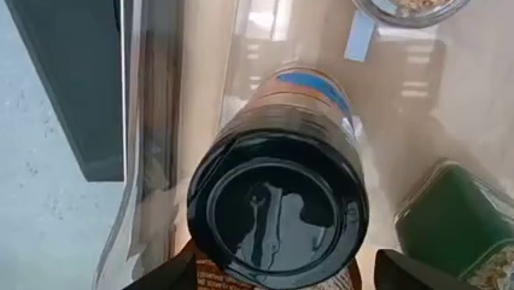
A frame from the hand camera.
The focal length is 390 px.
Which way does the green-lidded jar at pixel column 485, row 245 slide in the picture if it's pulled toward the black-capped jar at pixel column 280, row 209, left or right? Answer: left
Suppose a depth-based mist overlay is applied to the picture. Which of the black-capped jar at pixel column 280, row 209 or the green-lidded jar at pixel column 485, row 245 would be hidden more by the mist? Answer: the green-lidded jar
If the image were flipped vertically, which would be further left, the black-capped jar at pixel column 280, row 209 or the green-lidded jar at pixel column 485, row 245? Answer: the black-capped jar
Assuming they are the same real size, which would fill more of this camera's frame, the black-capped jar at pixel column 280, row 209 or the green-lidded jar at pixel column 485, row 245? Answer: the black-capped jar
